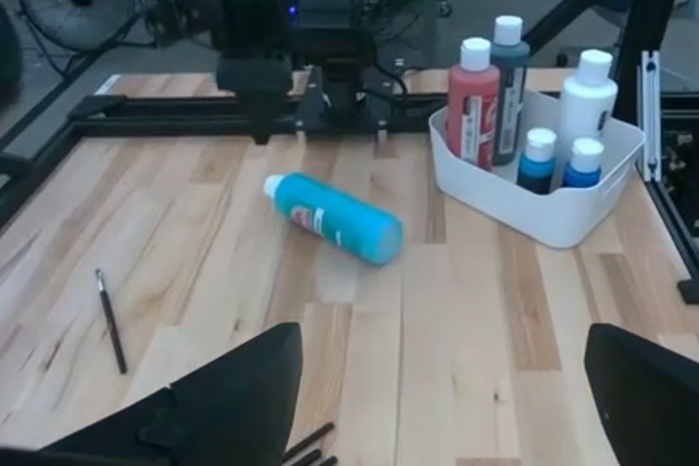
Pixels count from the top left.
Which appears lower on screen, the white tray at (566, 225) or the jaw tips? the jaw tips
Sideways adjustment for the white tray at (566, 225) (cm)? right 14.1 cm
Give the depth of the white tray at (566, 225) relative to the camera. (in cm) about 50.3 cm
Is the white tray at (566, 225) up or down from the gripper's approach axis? down
